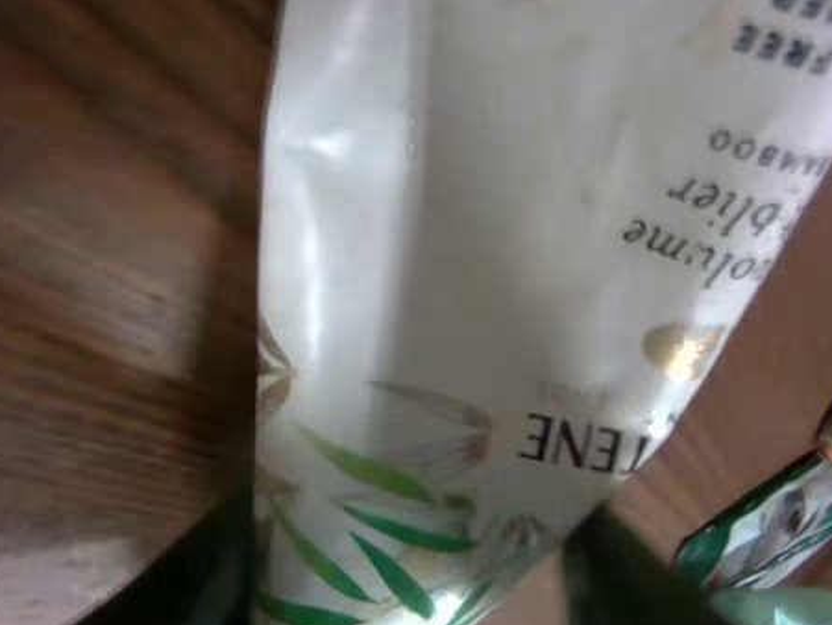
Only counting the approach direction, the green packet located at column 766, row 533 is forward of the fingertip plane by 0.164 metres.
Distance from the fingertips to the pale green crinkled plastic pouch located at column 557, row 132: 0.063 metres.
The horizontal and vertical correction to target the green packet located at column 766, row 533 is 0.194 metres to the right and 0.173 metres down.
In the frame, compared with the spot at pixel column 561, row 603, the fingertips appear higher.
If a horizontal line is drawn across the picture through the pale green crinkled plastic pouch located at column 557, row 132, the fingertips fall below it.
